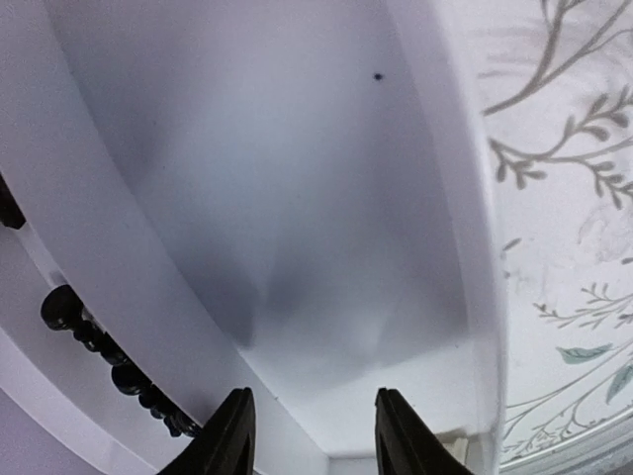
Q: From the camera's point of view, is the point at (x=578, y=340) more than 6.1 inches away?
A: No.
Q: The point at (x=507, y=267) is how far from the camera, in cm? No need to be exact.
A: Around 8 centimeters.
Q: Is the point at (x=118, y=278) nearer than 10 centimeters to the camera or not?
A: Yes.
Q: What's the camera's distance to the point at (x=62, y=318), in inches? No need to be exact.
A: Around 4 inches.
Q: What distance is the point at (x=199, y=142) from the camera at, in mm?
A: Around 73 millimeters.
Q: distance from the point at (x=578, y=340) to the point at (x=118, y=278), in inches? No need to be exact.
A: Around 6 inches.
